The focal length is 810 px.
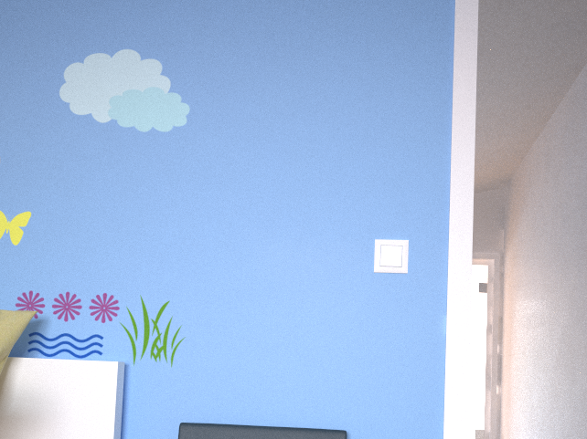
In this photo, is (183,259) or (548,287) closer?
(183,259)

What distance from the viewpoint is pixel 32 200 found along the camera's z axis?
2065 millimetres

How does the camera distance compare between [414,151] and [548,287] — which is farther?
[548,287]

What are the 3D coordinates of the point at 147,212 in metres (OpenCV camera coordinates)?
(-0.36, -0.02, 2.03)

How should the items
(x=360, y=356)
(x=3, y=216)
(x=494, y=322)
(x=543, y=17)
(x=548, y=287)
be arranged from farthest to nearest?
(x=494, y=322)
(x=548, y=287)
(x=543, y=17)
(x=3, y=216)
(x=360, y=356)

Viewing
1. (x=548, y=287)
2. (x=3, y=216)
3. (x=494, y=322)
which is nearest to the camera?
(x=3, y=216)

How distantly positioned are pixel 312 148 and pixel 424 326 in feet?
1.68

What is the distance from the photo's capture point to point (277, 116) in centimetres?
204

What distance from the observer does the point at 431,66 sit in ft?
6.63

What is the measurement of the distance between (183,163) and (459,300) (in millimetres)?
754

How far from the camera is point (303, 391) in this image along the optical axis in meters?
1.90

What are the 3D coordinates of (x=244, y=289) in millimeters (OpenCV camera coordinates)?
(-119, 171, 1963)

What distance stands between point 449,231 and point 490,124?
444 centimetres

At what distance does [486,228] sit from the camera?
8439 mm

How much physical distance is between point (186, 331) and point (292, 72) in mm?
691

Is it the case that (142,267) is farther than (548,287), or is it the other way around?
(548,287)

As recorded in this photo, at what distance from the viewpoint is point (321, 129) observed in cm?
202

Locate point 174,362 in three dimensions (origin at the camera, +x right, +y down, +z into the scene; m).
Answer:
(-0.29, 0.35, 1.95)

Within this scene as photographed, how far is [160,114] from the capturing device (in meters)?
2.07

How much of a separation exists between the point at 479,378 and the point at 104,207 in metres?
6.79

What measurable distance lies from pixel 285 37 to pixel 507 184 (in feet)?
21.7

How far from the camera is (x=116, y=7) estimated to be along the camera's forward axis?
2.14 metres

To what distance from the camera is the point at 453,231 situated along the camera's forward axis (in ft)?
6.32
